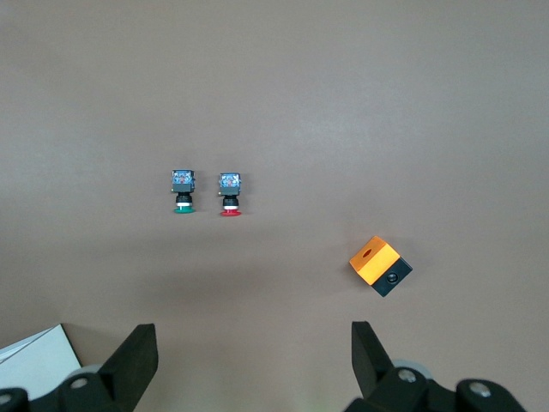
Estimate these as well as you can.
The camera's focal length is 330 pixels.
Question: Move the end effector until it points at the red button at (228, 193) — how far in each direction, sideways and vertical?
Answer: Left: 7.1 cm, up: 3.4 cm.

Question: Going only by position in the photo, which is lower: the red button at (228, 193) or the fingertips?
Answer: The fingertips.

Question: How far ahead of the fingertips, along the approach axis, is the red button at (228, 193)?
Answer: 44.3 cm.

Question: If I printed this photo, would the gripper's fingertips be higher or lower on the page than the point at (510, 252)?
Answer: Lower.

